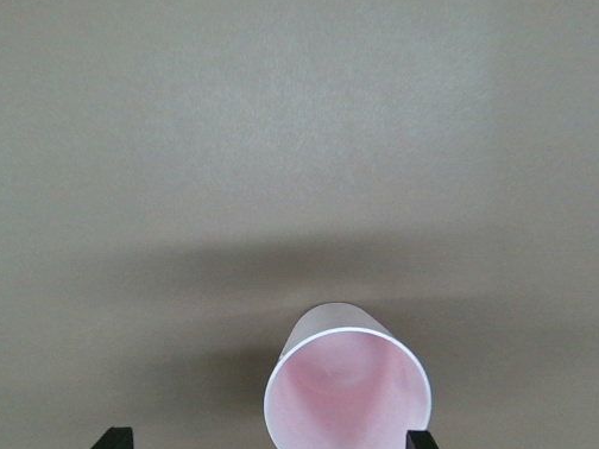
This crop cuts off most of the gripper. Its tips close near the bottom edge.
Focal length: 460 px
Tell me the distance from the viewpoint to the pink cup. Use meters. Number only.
0.284
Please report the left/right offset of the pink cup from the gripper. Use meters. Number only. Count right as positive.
+0.040
